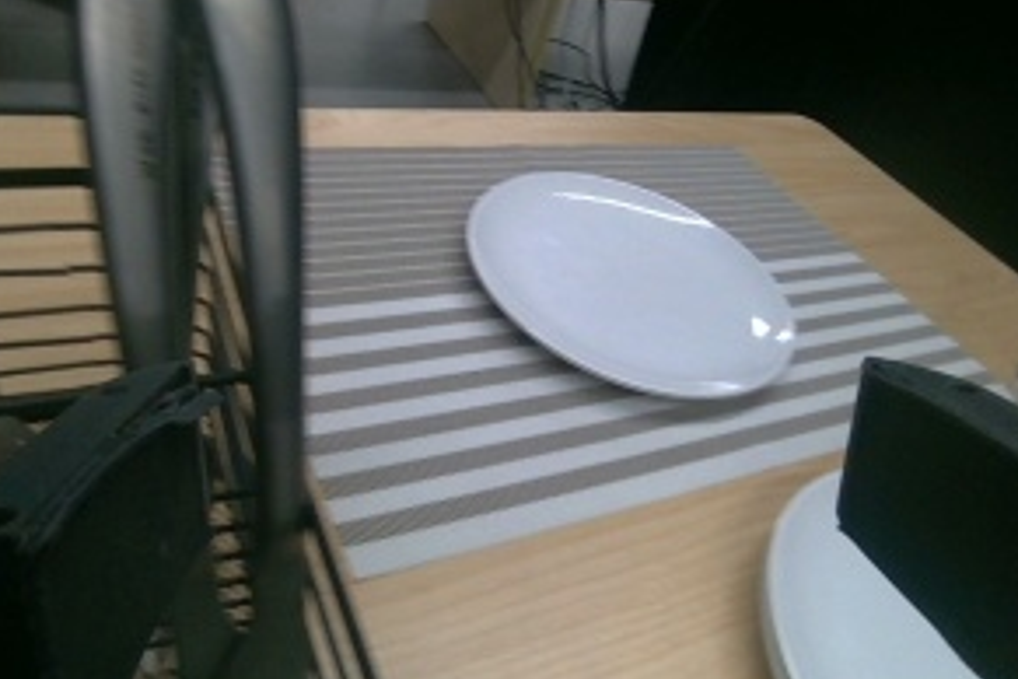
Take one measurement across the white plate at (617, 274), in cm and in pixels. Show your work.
Real size ≈ 19.9 cm
Opposite edges: (471, 222), (793, 351)
Size in the image = √((793 - 471)² + (351 - 222)²) = 347 px
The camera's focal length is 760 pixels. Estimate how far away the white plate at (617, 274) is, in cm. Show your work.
Depth = focal length · real size / size in the image = 760 · 19.9 / 347 = 43.6 cm
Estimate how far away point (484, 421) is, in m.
0.359
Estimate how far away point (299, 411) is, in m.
0.147
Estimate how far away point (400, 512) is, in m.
0.313
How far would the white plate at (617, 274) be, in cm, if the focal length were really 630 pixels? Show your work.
Depth = focal length · real size / size in the image = 630 · 19.9 / 347 = 36.1 cm
